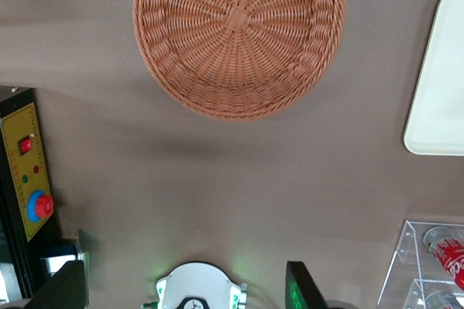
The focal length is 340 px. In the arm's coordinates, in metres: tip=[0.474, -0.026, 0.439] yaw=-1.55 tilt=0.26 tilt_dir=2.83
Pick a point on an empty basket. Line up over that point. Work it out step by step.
Empty basket: at (238, 24)
Where the gripper would land: (227, 83)
Error right in the image ≈ 0.017 m
Error up in the image ≈ 0.091 m
Image right, in the arm's axes = (cos(yaw), sin(yaw)) = (cos(-1.55), sin(-1.55)) = (0.021, -1.000)
Image up, in the arm's axes = (-sin(yaw), cos(yaw)) = (1.000, 0.021)
Move = error right * image right + error up * image up = 0.017 * (0.021, -1.000) + 0.091 * (1.000, 0.021) = (0.091, -0.015) m
Goal = tip + move = (0.474, -0.026) + (0.091, -0.015) = (0.565, -0.041) m
Distance to move = sqrt(0.091^2 + (-0.015)^2) = 0.092 m
Lined up to begin with (within 0.02 m)? 0.092 >= 0.02, so no
